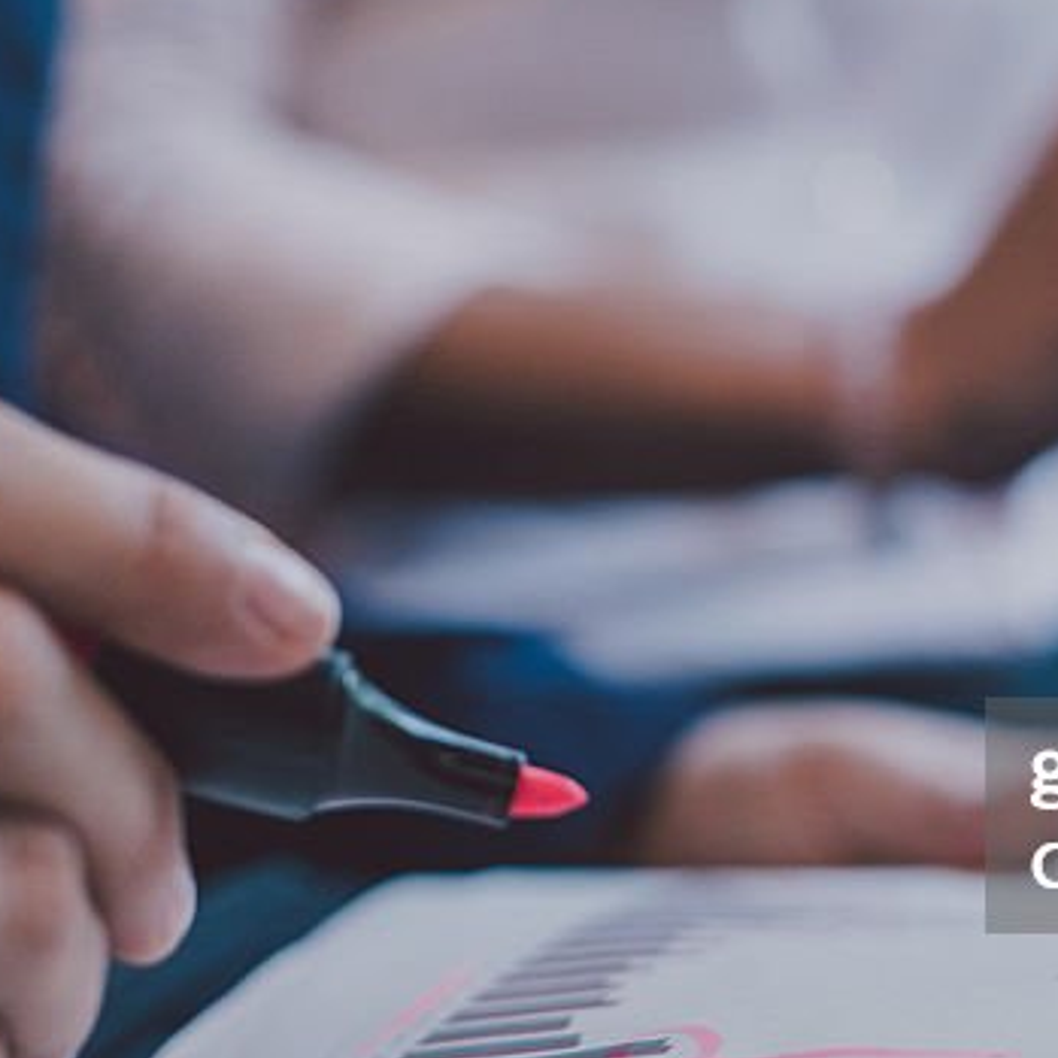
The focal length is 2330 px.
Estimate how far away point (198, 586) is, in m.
0.219
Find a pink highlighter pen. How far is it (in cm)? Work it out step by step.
Position in the image: (325, 744)
Opposite edges: (89, 662), (580, 807)
Apparent size = √((580 − 89)² + (807 − 662)²) = 512 px
Actual size ≈ 5.2 cm
Depth = focal length × actual size / apparent size = 2330 × 5.2 / 512 = 23.7 cm
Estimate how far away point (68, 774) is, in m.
0.217
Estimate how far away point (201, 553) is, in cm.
21.9
